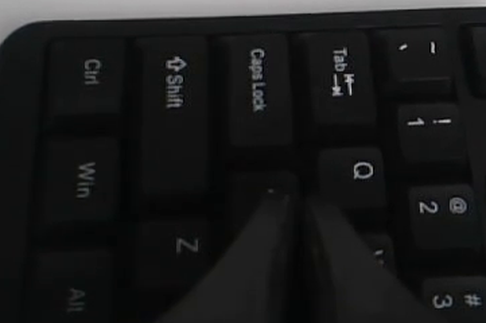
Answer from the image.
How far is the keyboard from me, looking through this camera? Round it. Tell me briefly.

The keyboard has a depth from the camera of 15 centimeters.

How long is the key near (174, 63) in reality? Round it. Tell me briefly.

Tip to tip, the key near (174, 63) measures about 4 centimeters.

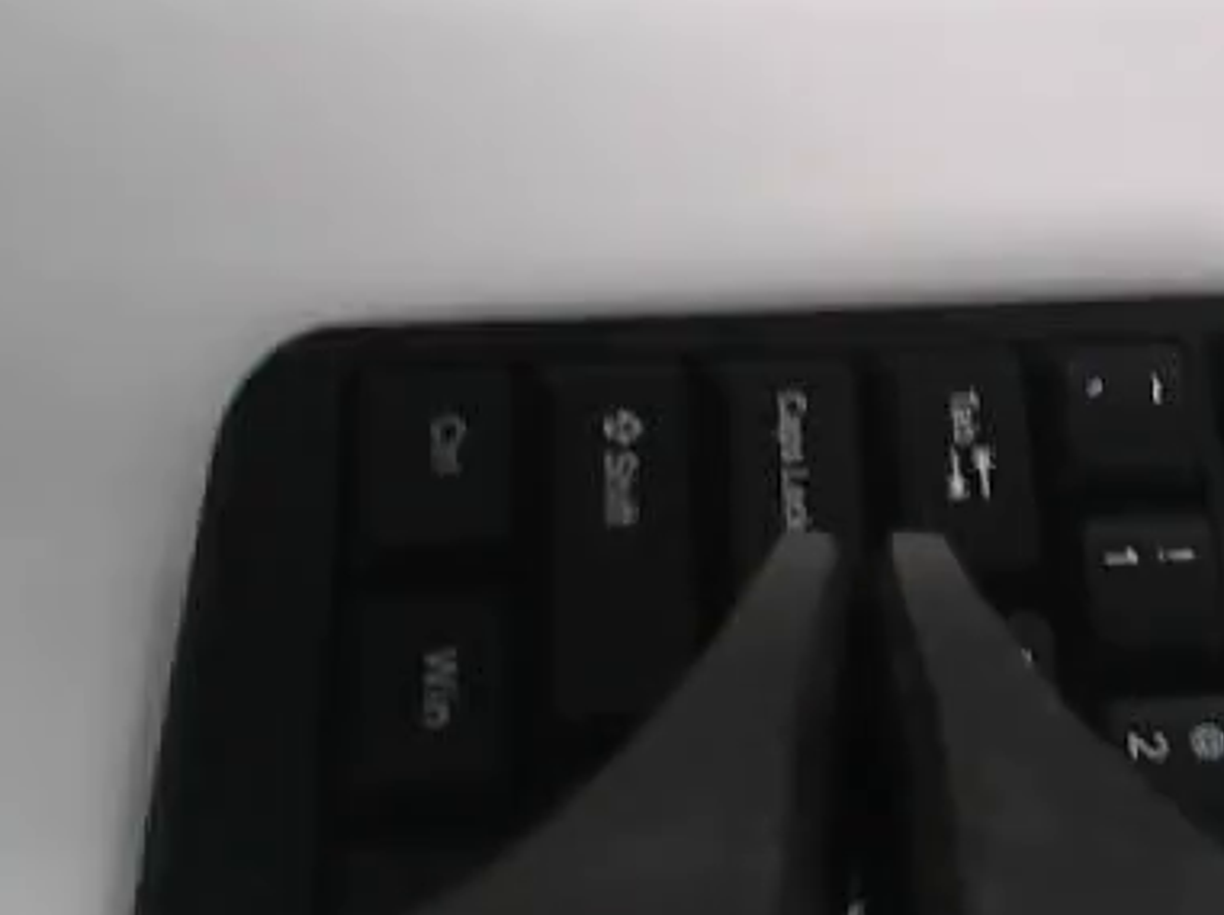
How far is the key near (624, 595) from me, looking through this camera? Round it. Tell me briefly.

The key near (624, 595) has a depth from the camera of 17 centimeters.

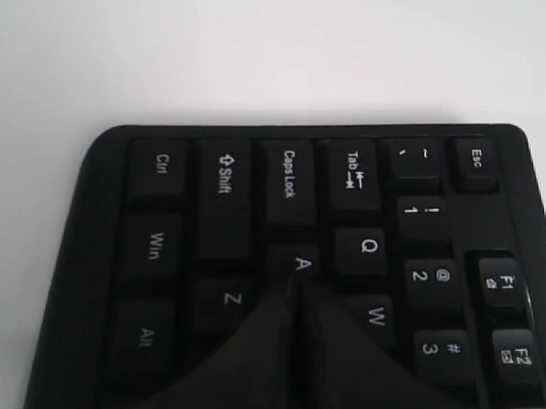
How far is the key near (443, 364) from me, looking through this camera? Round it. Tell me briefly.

The key near (443, 364) has a depth from the camera of 12 centimeters.

